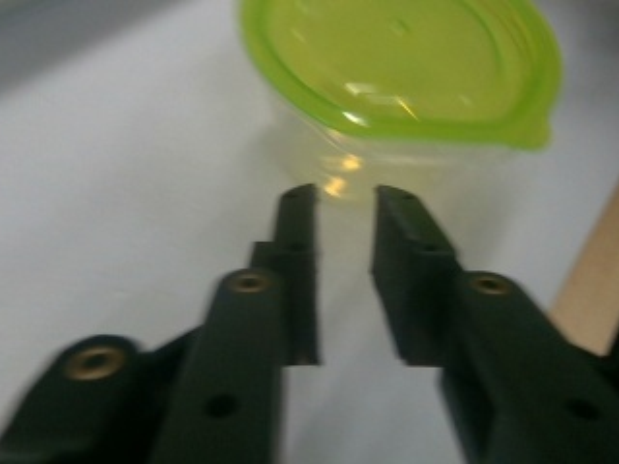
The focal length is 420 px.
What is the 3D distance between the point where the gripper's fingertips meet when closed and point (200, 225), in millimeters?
74

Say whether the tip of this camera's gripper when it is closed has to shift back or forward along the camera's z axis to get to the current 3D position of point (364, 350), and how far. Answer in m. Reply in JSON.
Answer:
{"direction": "forward", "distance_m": 0.033}

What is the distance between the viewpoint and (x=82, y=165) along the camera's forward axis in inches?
6.68

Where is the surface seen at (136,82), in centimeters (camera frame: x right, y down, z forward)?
(-8.0, -6.9, 19.5)

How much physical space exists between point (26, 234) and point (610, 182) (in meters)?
0.25

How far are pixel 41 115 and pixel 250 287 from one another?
15.7 cm

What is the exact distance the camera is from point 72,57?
0.653 ft

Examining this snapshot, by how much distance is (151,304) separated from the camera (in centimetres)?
14.5

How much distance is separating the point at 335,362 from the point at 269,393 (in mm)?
91

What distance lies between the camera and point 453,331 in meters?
0.07

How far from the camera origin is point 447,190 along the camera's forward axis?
18.4 centimetres

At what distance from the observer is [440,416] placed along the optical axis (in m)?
0.14

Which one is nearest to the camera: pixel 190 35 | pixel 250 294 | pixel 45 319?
pixel 250 294

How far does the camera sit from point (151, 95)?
19.2 centimetres

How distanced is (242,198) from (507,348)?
0.13 meters

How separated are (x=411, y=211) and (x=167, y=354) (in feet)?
0.20

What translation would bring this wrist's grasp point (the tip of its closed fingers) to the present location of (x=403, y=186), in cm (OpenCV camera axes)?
(2.9, -2.2, 6.9)

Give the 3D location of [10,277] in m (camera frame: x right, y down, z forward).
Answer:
(-0.102, 0.016, 0.144)

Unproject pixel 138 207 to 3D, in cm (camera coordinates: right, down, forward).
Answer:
(-6.6, -0.9, 16.3)

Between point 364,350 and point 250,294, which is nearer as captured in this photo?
point 250,294

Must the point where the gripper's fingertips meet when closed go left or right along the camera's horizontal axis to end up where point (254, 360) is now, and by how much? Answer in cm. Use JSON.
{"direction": "left", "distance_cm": 2.0}

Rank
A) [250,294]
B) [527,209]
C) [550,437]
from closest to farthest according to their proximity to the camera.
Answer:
[550,437]
[250,294]
[527,209]

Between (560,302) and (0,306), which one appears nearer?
(0,306)

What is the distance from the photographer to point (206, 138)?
0.18m

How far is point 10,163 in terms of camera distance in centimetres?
16.7

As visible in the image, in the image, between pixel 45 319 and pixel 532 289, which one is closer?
pixel 45 319

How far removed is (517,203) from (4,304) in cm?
20.2
